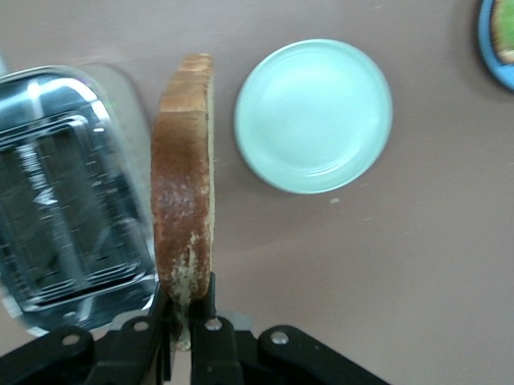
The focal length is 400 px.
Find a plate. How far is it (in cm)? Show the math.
Pixel: (313, 107)
Opposite edges: (235, 116), (391, 116)
Size in the image = 391 - 235 = 156 px
True size ~ 20.3 cm
Distance = focal length * true size / size in the image = 400 * 20.3 / 156 = 52.1 cm
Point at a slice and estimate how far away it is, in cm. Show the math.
Pixel: (182, 134)
Opposite edges: (151, 201), (213, 201)
Size in the image = 213 - 151 = 62 px
True size ~ 1.9 cm
Distance = focal length * true size / size in the image = 400 * 1.9 / 62 = 12.3 cm
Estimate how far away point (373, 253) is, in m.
0.57
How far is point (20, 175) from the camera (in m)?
0.35
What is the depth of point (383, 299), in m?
0.59
